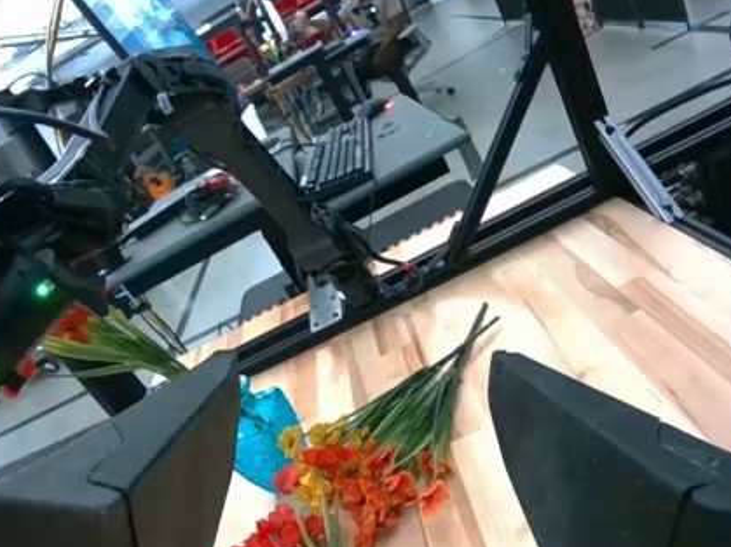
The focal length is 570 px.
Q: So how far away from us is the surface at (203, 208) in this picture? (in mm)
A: That's 1131 mm.
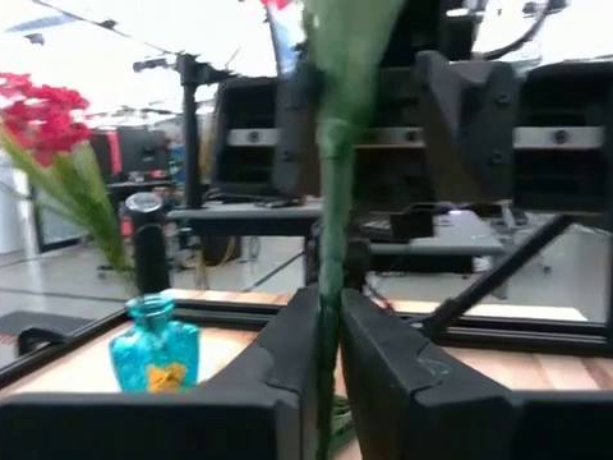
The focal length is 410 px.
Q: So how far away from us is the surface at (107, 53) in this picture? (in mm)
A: That's 4131 mm.
